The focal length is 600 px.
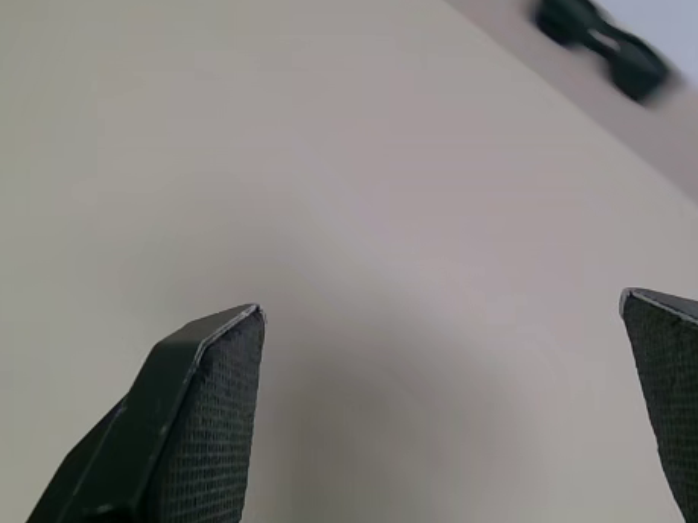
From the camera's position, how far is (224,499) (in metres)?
0.077

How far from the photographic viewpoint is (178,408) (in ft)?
0.220

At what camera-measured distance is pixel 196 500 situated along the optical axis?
0.069 m

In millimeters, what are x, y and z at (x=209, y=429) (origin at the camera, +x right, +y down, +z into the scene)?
(-17, 20, 73)

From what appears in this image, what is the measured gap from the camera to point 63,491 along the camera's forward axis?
6.0 centimetres

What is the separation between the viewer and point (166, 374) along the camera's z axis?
7.1 cm

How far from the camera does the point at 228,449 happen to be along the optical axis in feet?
0.264

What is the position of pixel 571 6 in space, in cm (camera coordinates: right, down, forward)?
(17.0, -19.5, 45.7)

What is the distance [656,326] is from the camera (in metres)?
0.087

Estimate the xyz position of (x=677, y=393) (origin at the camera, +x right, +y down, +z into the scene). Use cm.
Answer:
(4.6, 1.8, 8.0)

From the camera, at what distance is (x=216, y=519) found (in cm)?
7.4

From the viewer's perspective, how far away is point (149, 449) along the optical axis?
0.062 metres
